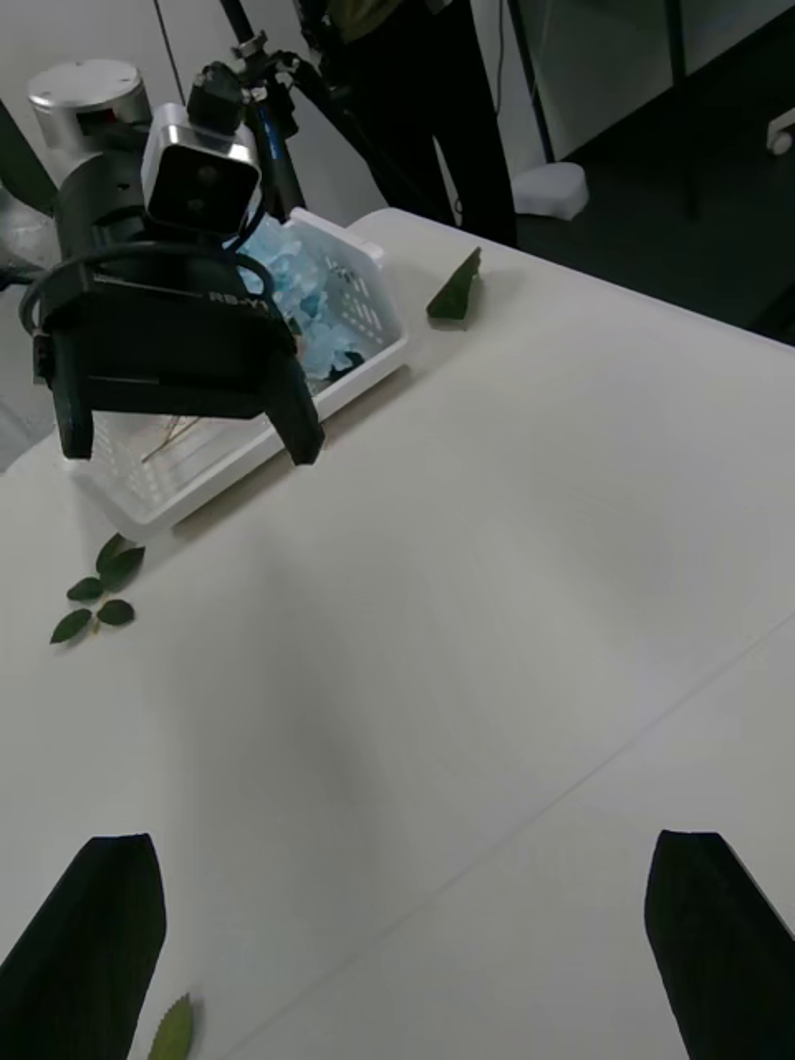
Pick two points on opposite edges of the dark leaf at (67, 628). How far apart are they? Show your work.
True size ≈ 4.2 cm
Edges: (54, 643), (86, 610)
Apparent size = √((86 - 54)² + (643 - 610)²) = 46 px
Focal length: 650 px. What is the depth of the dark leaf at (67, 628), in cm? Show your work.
Distance = focal length · true size / apparent size = 650 · 4.2 / 46 = 59.3 cm
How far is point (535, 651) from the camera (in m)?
0.416
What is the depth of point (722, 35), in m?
2.370
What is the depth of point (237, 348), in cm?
32.4
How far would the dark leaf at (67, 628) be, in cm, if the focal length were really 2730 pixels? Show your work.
Distance = focal length · true size / apparent size = 2730 · 4.2 / 46 = 249.3 cm
